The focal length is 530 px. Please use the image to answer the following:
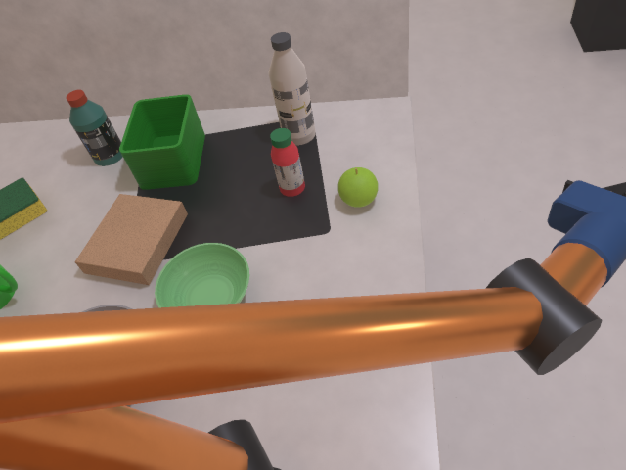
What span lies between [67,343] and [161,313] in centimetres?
4.3

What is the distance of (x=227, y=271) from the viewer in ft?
2.47

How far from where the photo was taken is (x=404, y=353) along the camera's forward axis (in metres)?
0.30

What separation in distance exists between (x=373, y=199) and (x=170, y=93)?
0.80 meters

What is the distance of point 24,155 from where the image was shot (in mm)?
1002

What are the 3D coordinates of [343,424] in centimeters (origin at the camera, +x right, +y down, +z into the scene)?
(3.5, 21.8, 60.5)

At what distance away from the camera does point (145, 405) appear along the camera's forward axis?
0.65 metres

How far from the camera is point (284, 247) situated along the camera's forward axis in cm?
78.0

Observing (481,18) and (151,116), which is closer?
(151,116)

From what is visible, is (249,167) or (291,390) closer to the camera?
(291,390)

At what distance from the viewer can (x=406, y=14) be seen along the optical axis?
1.15m

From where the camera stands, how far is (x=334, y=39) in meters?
1.21

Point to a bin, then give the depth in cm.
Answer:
[161, 131], 96.6 cm

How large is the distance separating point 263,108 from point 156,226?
13.26 inches

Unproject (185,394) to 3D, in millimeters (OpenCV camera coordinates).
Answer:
(-60, 74, 246)

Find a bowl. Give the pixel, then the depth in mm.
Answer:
[202,277], 758 mm

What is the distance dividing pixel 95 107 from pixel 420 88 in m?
1.52

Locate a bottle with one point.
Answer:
(290,90)

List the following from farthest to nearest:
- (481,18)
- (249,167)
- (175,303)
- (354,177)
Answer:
(481,18) > (249,167) > (354,177) > (175,303)

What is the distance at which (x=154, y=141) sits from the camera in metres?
0.97
